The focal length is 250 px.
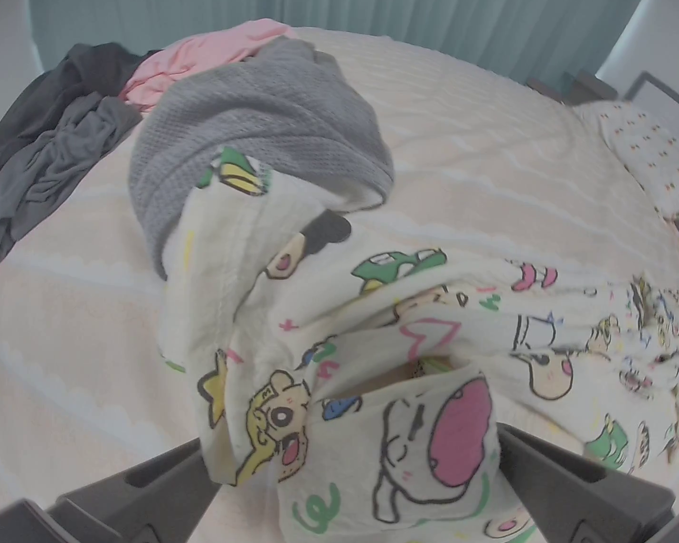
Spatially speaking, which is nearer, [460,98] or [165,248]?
[165,248]

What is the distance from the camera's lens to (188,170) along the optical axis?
0.299ft

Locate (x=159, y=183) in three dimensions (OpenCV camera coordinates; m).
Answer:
(-0.075, -0.038, 0.090)

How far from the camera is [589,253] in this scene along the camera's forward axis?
0.596 feet

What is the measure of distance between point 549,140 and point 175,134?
0.55m

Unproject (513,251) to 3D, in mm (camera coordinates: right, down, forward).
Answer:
(133, -19, 164)

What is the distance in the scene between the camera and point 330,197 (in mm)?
140

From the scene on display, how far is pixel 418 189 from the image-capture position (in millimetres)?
190

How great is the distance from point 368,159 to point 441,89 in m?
0.39

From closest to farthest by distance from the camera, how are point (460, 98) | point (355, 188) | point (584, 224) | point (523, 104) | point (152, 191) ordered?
point (152, 191)
point (355, 188)
point (584, 224)
point (460, 98)
point (523, 104)

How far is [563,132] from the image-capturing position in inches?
16.88

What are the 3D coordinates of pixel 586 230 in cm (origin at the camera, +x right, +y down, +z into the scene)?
(28.2, -5.9, 20.4)

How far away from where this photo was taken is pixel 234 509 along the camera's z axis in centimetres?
7.1

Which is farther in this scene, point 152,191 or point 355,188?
point 355,188

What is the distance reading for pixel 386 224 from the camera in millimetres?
164

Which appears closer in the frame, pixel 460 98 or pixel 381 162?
pixel 381 162

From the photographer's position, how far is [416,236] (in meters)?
0.16

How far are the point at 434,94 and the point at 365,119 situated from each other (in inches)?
12.49

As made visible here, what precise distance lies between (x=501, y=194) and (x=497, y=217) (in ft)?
0.13

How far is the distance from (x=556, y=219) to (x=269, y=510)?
32.9 centimetres

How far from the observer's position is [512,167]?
0.24m

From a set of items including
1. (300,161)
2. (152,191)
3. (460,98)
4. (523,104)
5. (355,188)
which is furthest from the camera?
(523,104)

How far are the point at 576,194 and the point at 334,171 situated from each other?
0.35 meters
